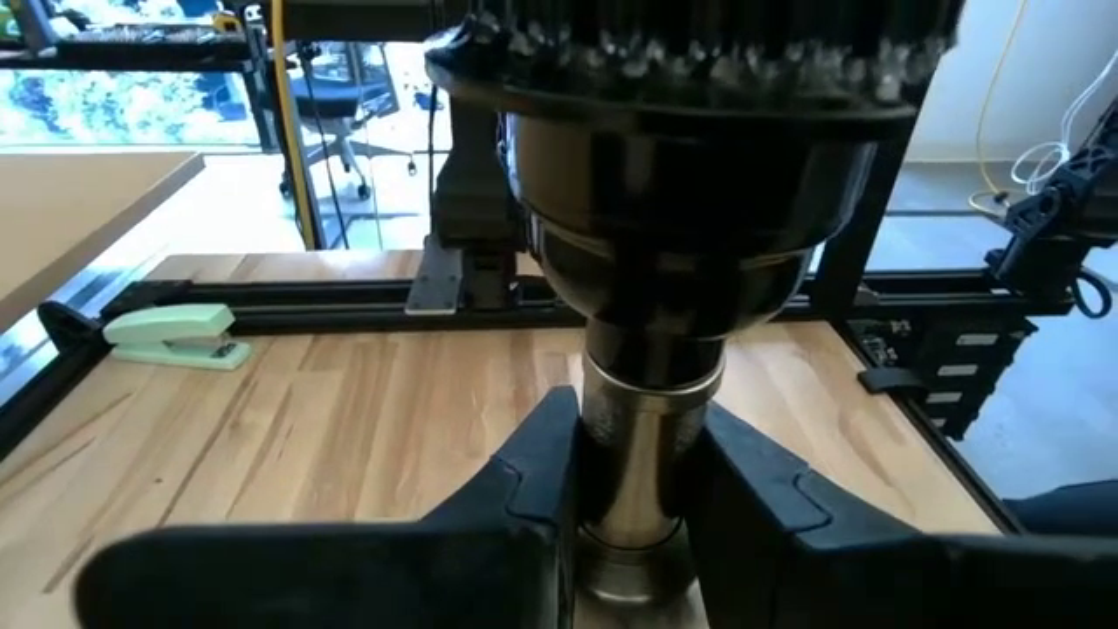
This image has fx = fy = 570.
i wonder if the green stapler is wider than 10 cm
Return a boolean.
=> false
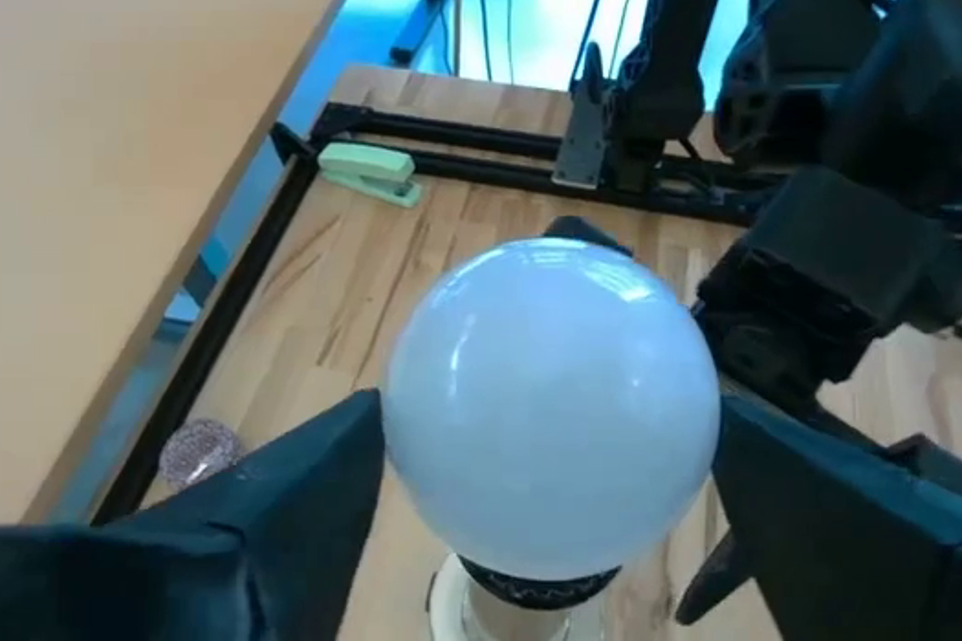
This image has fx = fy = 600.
i wonder if the lightbulb is wider than 10 cm
Return a boolean.
=> false
